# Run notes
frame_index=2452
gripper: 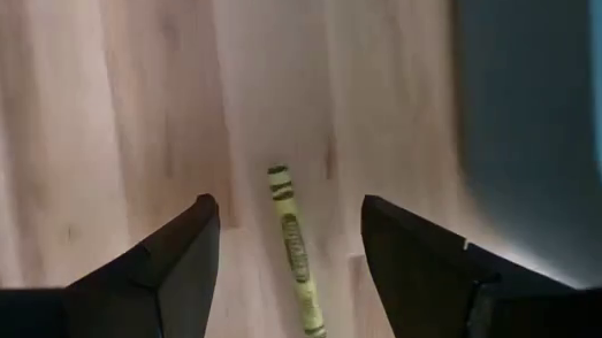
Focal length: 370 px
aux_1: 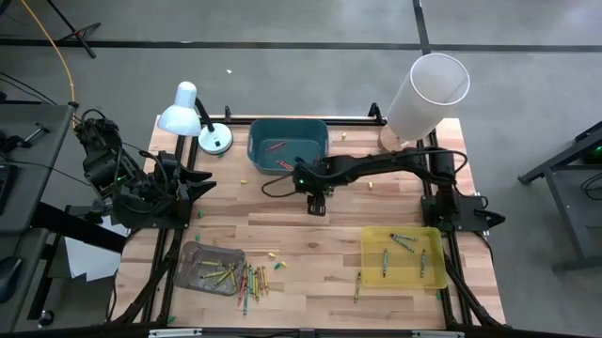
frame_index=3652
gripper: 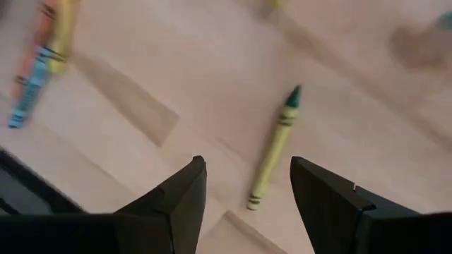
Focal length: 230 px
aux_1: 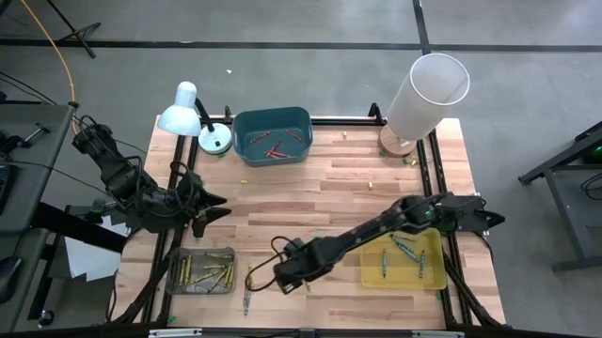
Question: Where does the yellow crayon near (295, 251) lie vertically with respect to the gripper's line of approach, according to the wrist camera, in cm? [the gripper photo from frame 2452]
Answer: 3.5 centimetres down

